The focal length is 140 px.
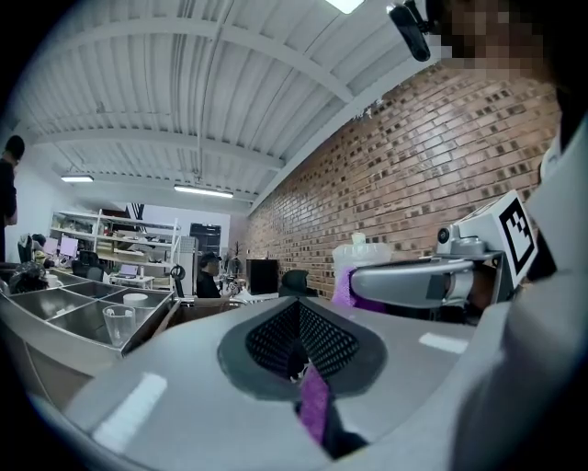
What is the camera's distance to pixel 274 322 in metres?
0.07

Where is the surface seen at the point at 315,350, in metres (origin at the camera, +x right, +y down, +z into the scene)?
(0.013, 0.089, 0.075)

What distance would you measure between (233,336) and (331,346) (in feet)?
0.18

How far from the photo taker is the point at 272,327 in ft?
0.24

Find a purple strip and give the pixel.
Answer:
(313, 405)

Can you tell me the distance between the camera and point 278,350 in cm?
7.5

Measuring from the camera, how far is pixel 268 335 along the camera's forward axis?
0.228 ft

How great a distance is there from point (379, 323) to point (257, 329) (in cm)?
6.8

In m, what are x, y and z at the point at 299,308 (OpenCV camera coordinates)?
(0.003, 0.066, 0.096)

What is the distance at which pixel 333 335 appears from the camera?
0.215 ft

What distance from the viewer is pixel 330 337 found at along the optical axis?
6.7cm

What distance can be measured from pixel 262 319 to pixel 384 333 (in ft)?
0.22

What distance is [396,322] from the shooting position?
0.06 meters

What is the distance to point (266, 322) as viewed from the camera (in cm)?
7.0

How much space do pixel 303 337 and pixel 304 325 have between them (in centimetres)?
1.2
